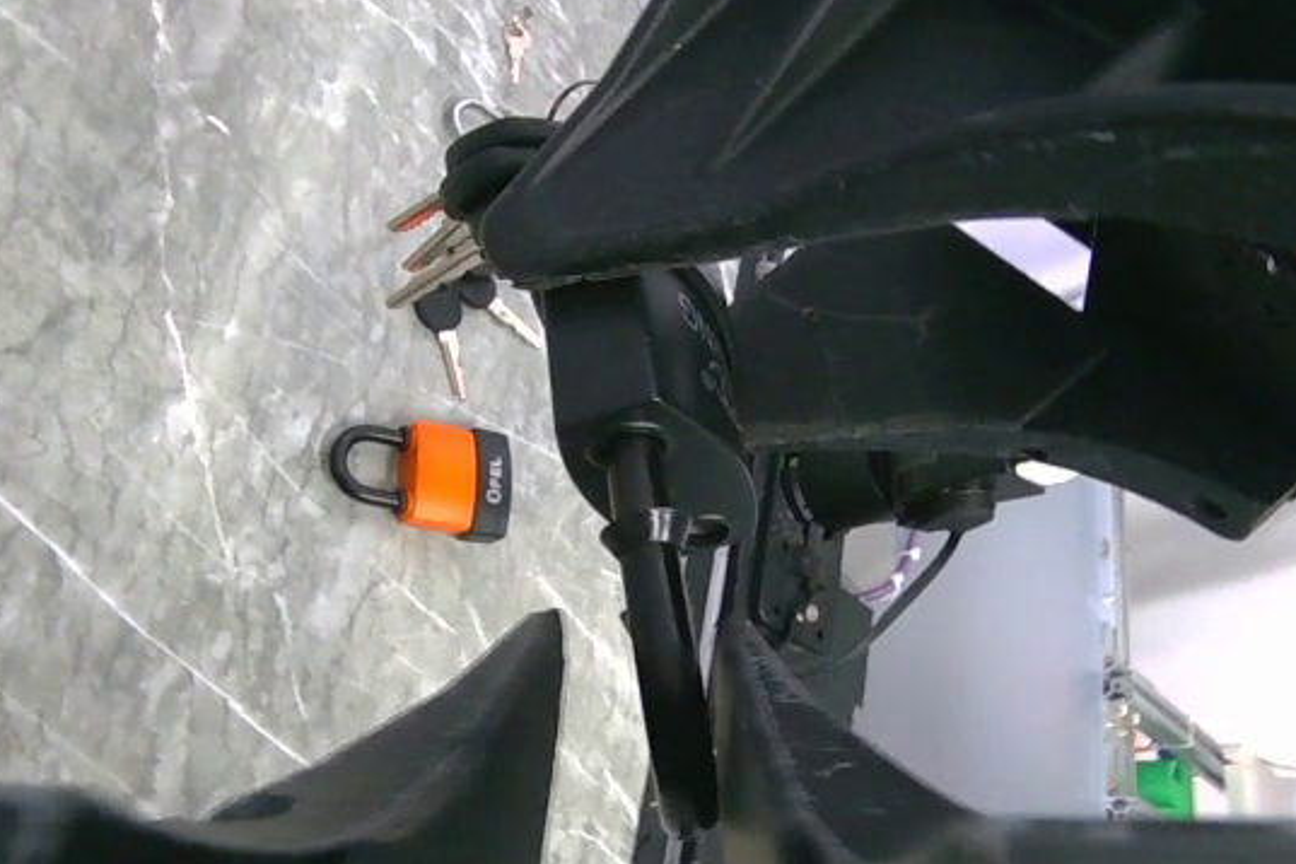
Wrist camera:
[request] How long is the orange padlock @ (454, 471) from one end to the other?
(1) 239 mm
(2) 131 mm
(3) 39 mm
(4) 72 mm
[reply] 4
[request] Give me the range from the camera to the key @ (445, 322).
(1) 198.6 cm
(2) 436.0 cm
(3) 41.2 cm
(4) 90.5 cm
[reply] 3
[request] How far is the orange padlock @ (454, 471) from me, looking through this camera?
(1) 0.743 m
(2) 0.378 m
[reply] 2
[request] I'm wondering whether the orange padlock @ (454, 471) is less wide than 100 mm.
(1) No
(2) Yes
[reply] 2
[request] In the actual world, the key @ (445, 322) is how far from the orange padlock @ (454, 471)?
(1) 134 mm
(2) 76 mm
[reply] 2
